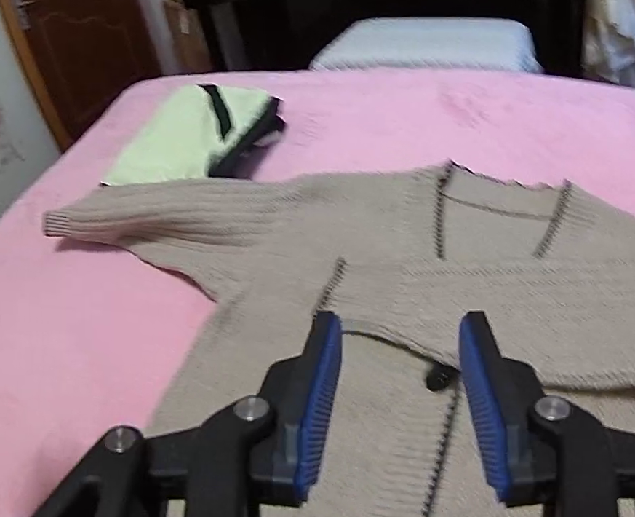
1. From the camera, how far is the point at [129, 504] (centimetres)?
It's 6.4 cm away.
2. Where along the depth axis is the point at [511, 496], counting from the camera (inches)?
That's 2.6 in.
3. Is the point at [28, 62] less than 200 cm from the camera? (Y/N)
Y.
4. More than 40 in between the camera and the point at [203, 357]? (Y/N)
N.
